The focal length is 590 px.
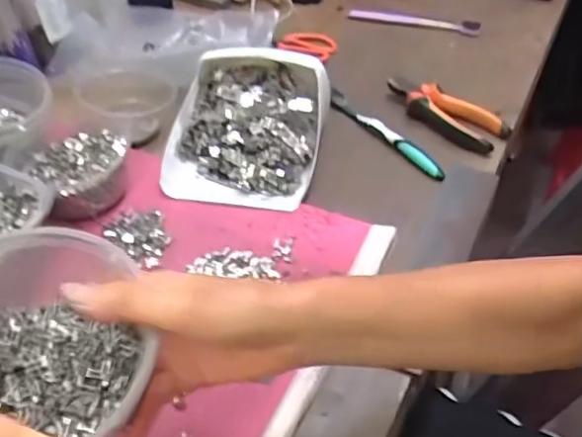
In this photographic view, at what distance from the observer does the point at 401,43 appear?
0.817 m

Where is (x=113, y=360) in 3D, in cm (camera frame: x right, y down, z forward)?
(-10.0, 7.9, 33.2)

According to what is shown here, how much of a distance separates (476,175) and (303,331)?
0.356 metres

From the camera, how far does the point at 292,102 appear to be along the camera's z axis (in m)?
0.613

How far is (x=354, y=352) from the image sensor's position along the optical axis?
0.345 m

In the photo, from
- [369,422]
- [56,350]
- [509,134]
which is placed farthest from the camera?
[509,134]

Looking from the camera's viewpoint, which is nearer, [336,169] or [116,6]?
[336,169]

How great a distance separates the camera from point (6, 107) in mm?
635

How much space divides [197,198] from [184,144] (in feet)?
0.210

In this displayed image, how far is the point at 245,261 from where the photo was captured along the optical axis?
526 mm

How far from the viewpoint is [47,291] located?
1.551 ft

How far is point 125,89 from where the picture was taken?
701 millimetres

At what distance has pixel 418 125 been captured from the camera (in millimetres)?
665

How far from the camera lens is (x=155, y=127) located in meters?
0.665

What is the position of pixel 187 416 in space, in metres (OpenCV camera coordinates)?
(-0.074, 0.141, 0.423)

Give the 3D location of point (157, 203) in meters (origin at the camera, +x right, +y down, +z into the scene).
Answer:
(-0.131, -0.015, 0.584)

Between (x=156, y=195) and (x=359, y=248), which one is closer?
(x=359, y=248)

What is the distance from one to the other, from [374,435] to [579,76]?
0.881 m

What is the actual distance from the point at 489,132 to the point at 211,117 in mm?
296

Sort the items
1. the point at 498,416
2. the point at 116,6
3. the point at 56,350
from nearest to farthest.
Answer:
the point at 56,350
the point at 498,416
the point at 116,6

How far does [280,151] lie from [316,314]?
0.295 metres

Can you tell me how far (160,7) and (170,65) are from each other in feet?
0.597

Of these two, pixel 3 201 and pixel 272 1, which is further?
pixel 272 1
